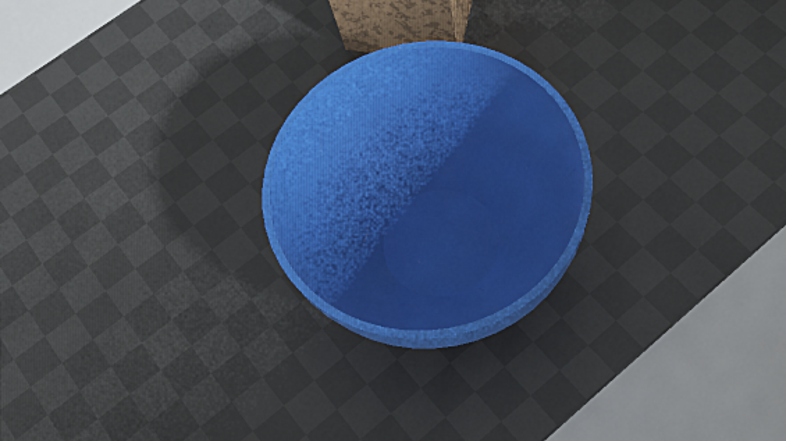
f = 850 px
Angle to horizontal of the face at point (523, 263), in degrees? 47
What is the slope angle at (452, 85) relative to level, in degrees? 73
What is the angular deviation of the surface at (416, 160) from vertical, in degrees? 45
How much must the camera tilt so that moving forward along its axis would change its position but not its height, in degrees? 64
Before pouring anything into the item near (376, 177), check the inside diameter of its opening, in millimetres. 95
